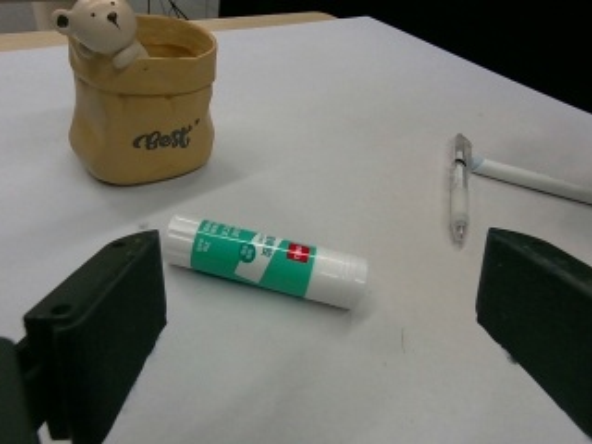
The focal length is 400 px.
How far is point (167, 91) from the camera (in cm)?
20.9
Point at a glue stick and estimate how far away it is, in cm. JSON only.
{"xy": [308, 272], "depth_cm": 18.5}
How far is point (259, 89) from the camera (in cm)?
37.5
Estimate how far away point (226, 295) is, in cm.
19.4
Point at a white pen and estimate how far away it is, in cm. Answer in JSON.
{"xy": [461, 169], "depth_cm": 32.4}
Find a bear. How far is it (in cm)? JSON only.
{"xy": [100, 23], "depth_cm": 17.4}
